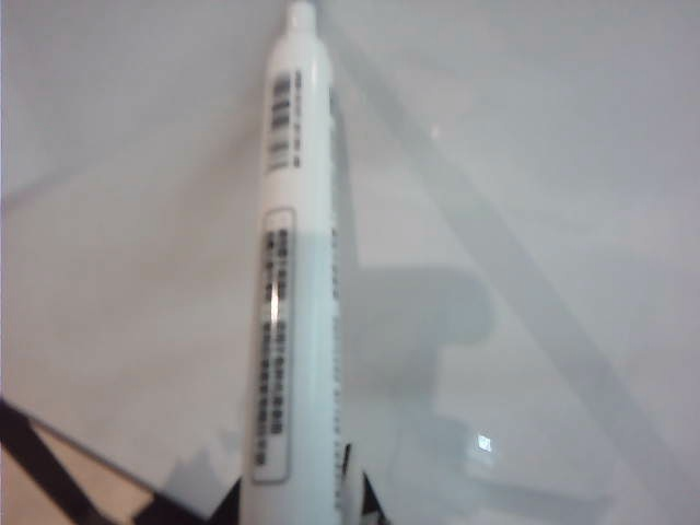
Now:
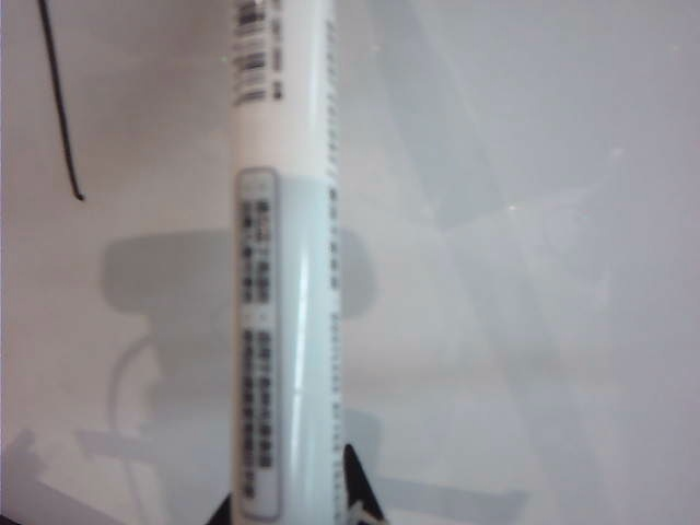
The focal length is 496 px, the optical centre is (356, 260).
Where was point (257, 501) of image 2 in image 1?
on the gripper
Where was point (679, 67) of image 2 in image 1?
out of view
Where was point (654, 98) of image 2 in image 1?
out of view
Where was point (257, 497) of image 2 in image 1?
on the gripper
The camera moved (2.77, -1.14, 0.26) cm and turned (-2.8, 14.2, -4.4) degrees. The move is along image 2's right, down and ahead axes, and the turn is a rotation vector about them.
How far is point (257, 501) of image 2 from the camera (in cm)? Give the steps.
Same point in image 1: it moves with the camera, so can't triangulate
Estimated depth ≈ 7.8 cm
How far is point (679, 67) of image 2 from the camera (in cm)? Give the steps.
Same point in image 1: out of view, so can't triangulate
Estimated depth ≈ 35.8 cm
